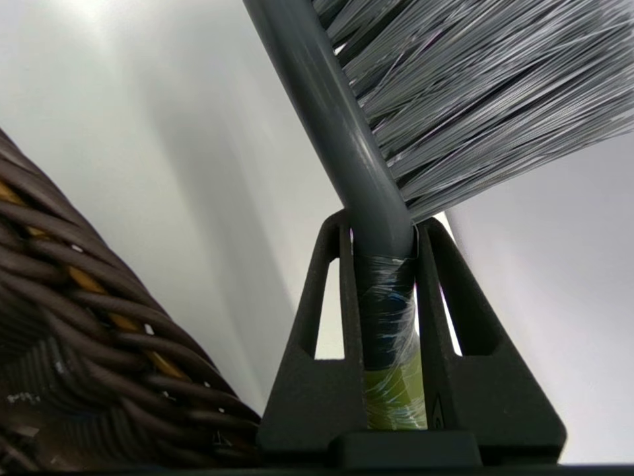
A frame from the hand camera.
Q1. Could you estimate how far the dark grey bristles located at 485,98 is from the camera? Answer in a sentence.
A1. The camera sees the dark grey bristles located at 485,98 at a depth of 10.4 centimeters.

Q2. Which object has the greater depth, the point at 412,71 or the point at 288,264? Answer in a sentence.
A2. As for the point at 412,71 and the point at 288,264, the farther away is the point at 288,264.

Q3. Say how far the dark grey bristles located at 485,98 is from the brush located at 347,132. Answer in a sentence.
A3. From the dark grey bristles located at 485,98 to the brush located at 347,132 it is 3.6 centimeters.

Q4. Now determine: the point at 606,340 or the point at 407,75, which is farther from the camera? Answer in a sentence.
A4. Checking the point at 606,340 against the point at 407,75, the farther from the camera turns out to be the point at 606,340.

Q5. Looking at this photo, what's the depth of the brush located at 347,132? Answer in a sentence.
A5. Along the camera's viewing axis, the brush located at 347,132 is 10.2 centimeters out.

Q6. need distance the point at 185,324 to the point at 350,228
Answer in a sentence.
A6. The vector from the point at 185,324 to the point at 350,228 has a length of 10.7 centimeters.

Q7. Give me the depth of the point at 427,131. Answer in a sentence.
A7. The photo places the point at 427,131 at a depth of 10.7 centimeters.

Q8. What's the depth to the point at 350,228? Answer in a sentence.
A8. The point at 350,228 has a depth from the camera of 11.1 centimeters.

